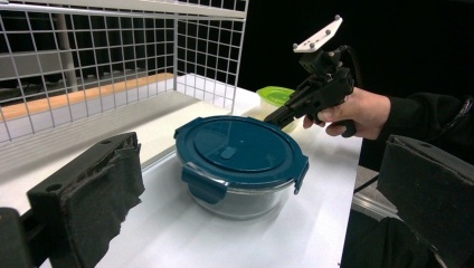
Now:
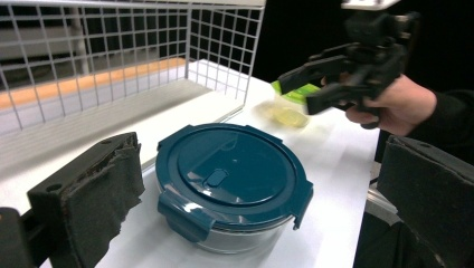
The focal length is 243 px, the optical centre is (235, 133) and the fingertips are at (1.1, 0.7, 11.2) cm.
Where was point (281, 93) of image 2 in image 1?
[267, 99]
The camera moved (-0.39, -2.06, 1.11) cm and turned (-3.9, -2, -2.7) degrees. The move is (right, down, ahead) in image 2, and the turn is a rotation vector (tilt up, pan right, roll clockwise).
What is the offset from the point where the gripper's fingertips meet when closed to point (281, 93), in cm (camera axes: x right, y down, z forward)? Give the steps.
In image 1: (267, 99)
Lens distortion: small
Corrected for the turn = (267, 99) rotated by (3.9, 2, 2.7) degrees = (278, 84)
Disparity in y = 84 - 93 = -9 px, too small to triangulate
Estimated depth ≈ 31.8 cm
Right of the camera = (x - centre x) · depth / focal length = (281 - 235) · 31.8 / 243 = 6.0 cm
Down from the camera = (y - centre y) · depth / focal length = (93 - 133) · 31.8 / 243 = -5.2 cm
From the fingertips = (right, down, depth) - fingertips = (6.0, -5.2, 31.8) - (1.1, 0.7, 11.2) = (4.9, -5.9, 20.6) cm
Between the fingers? no
